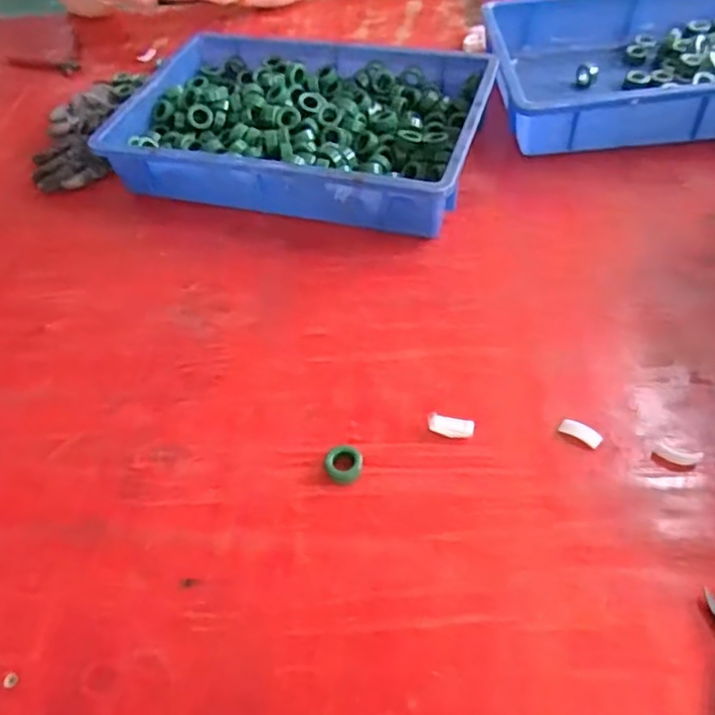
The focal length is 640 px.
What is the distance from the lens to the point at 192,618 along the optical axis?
1.538ft

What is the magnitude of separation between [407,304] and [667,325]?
0.250m

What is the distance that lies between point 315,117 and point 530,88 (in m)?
0.317

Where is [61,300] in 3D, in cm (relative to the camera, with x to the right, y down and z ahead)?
(-33.0, -6.4, 71.1)

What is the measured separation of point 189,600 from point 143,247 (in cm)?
43.7

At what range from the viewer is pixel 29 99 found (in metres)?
0.992

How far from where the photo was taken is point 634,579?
456mm

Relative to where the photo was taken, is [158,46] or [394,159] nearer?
[394,159]

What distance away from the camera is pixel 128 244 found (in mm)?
761

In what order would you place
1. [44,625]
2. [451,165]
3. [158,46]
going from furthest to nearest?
[158,46], [451,165], [44,625]

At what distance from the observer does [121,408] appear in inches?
23.51

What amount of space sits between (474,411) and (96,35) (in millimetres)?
1000

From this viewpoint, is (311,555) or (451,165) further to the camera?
(451,165)

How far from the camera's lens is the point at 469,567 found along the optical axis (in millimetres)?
475

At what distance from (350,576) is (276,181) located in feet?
1.431

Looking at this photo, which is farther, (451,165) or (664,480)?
(451,165)

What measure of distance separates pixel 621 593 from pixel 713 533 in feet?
0.291

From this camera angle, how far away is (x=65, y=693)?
0.443 m

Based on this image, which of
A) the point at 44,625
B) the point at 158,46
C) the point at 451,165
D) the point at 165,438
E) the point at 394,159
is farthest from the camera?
the point at 158,46

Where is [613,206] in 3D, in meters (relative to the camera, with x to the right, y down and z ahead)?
(0.303, -0.178, 0.752)

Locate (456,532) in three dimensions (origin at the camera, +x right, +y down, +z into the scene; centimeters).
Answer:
(7.7, 13.5, 49.2)

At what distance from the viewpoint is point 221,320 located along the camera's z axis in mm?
666

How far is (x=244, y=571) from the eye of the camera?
48.6 centimetres
